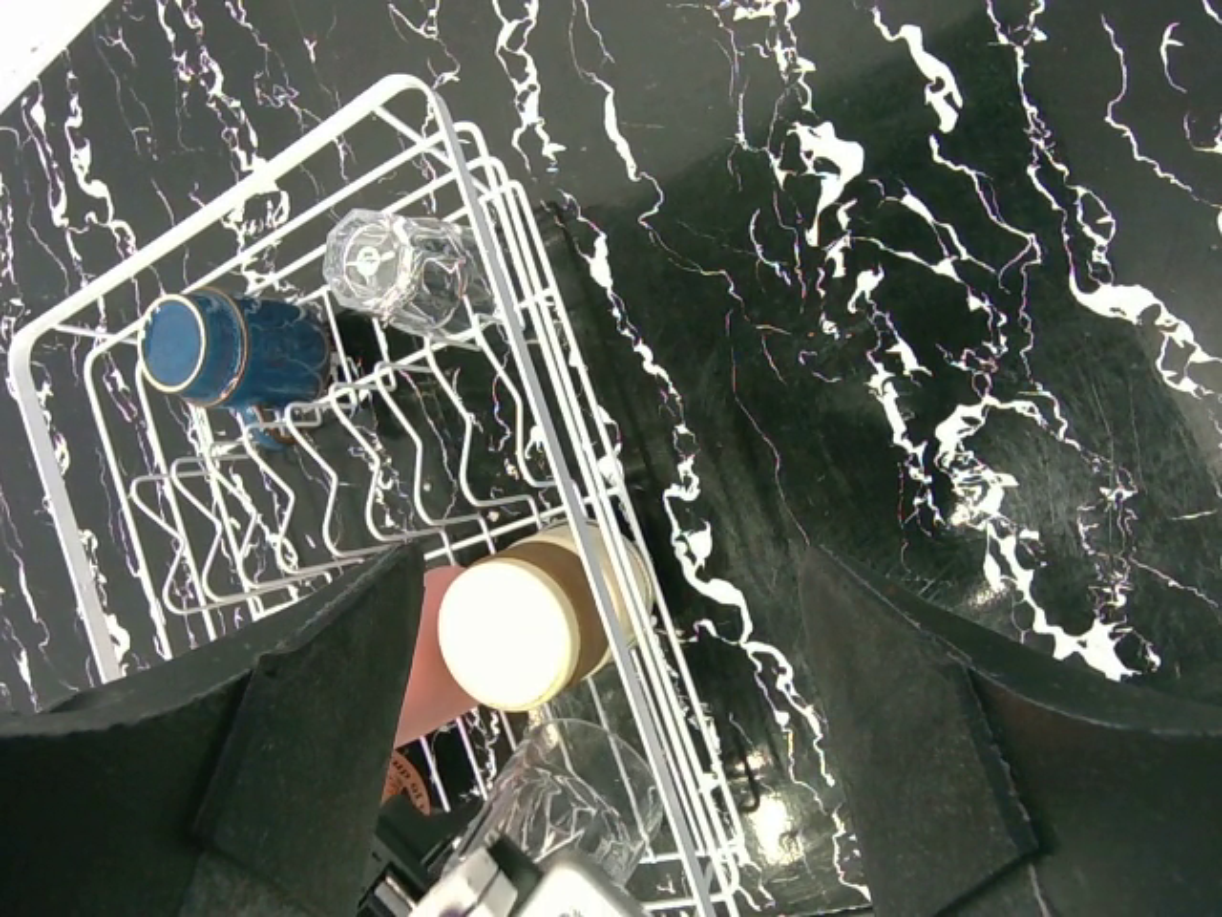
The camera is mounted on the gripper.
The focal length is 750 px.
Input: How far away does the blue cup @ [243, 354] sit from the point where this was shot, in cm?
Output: 38.5 centimeters
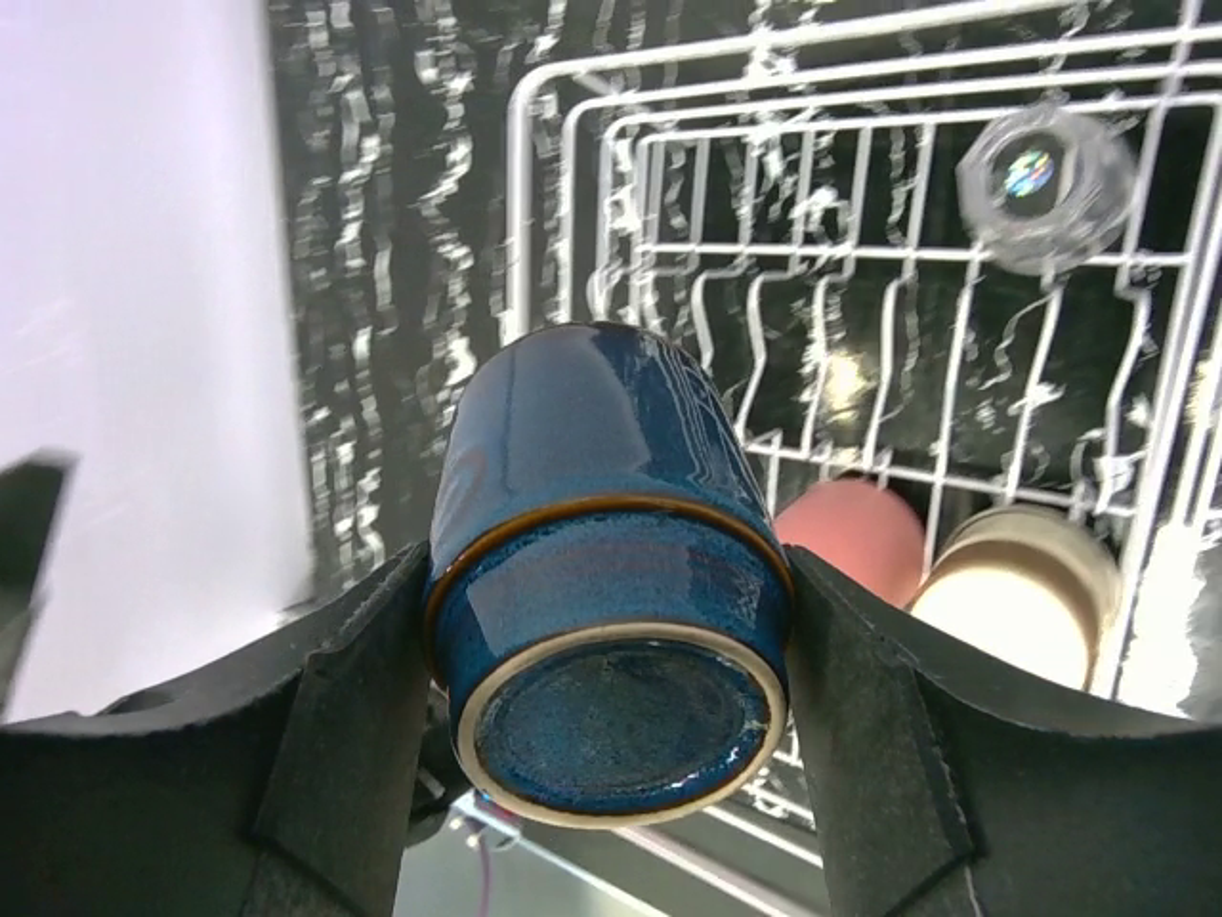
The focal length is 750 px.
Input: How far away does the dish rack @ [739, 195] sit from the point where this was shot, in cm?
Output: 43.3 centimeters
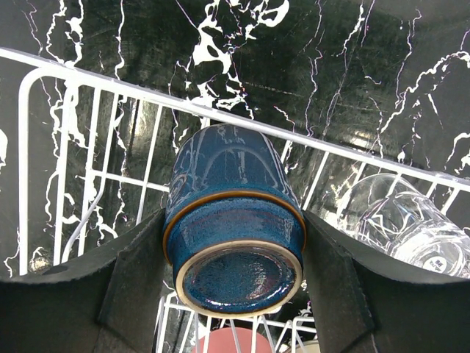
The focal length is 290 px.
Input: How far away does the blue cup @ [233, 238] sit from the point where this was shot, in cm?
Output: 9.9 centimeters
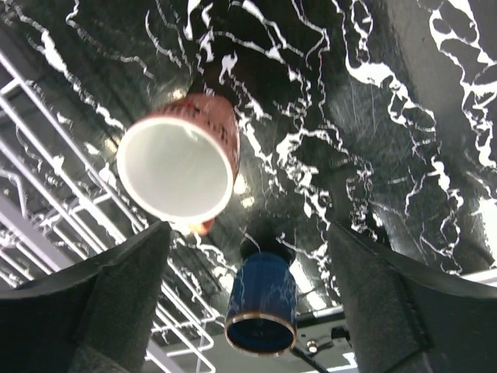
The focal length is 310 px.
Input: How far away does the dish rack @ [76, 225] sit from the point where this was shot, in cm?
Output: 32.9 centimeters
